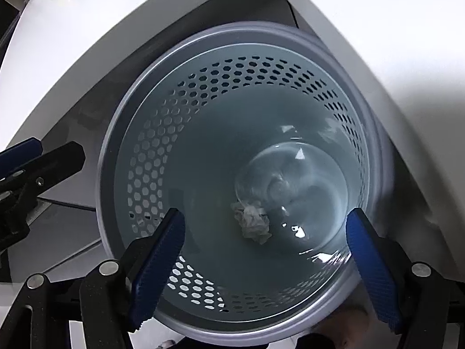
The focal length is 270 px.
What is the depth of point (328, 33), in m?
0.134
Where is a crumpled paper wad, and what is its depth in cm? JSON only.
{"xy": [251, 222], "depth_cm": 40.5}
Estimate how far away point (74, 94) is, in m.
0.218
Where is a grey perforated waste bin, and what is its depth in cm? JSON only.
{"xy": [108, 154], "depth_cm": 24.2}
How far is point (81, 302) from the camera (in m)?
0.054
